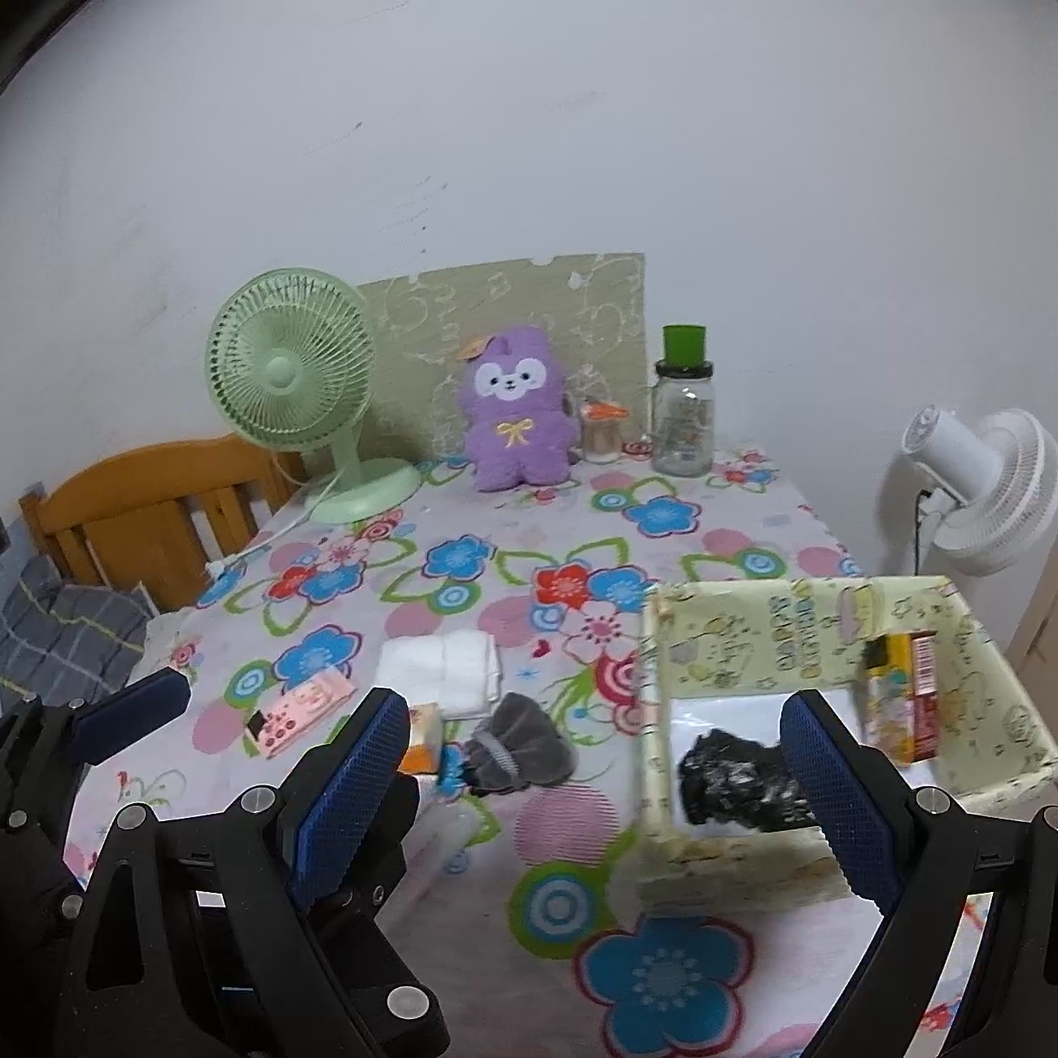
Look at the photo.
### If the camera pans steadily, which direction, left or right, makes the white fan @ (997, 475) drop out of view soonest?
left

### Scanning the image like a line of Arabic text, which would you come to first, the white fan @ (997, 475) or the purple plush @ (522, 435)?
the white fan

